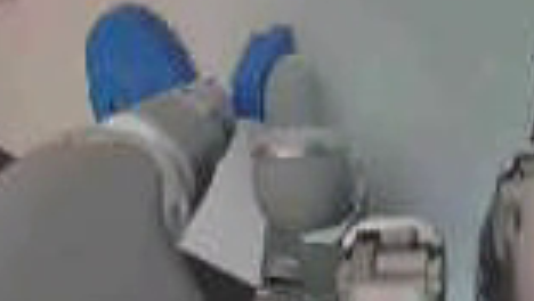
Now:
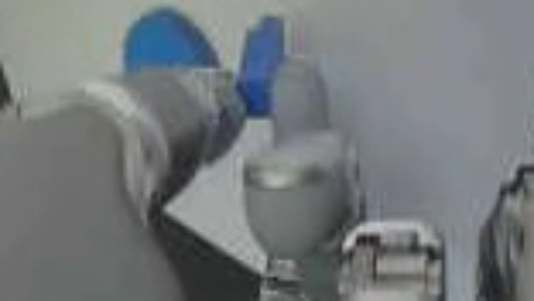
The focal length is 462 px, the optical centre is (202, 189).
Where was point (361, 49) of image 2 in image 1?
[342, 24]
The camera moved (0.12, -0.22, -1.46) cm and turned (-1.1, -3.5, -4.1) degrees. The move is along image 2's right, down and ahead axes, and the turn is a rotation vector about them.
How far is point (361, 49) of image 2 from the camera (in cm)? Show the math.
Match in image 1: (342, 24)
Lens distortion: too large to triangulate
Estimated depth ≈ 14.1 cm
